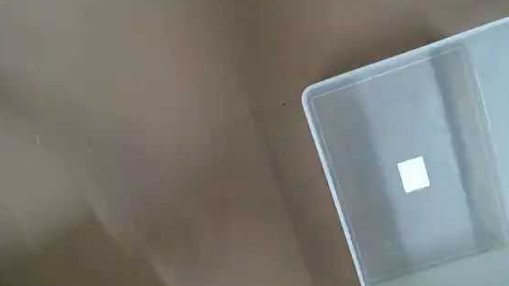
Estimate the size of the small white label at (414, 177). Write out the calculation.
Real span ≈ 4.4 cm
Opposite edges: (409, 160), (418, 189)
Apparent span = √((418 − 409)² + (189 − 160)²) = 30 px
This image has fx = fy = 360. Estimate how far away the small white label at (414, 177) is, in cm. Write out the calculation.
Distance from the camera = focal length × real span ÷ apparent span = 360 × 4.4 ÷ 30 = 52.8 cm
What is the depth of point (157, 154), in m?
0.519
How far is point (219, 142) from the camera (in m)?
0.510
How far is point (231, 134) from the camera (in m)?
0.507
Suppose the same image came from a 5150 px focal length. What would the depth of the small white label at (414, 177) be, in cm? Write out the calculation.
Distance from the camera = focal length × real span ÷ apparent span = 5150 × 4.4 ÷ 30 = 755.3 cm
